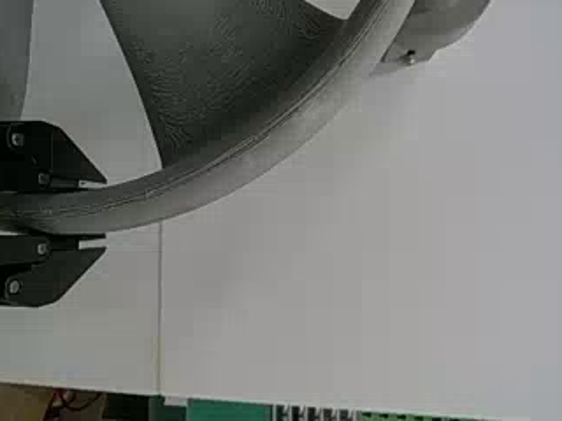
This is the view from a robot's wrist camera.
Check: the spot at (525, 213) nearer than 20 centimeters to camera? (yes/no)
No
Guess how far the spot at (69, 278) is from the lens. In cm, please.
12.6 centimeters
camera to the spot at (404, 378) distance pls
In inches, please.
11.6 inches
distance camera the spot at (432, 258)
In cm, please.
29.8 centimeters
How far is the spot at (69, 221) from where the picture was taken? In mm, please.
117 millimeters
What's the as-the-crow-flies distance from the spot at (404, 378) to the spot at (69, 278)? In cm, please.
26.1 centimeters
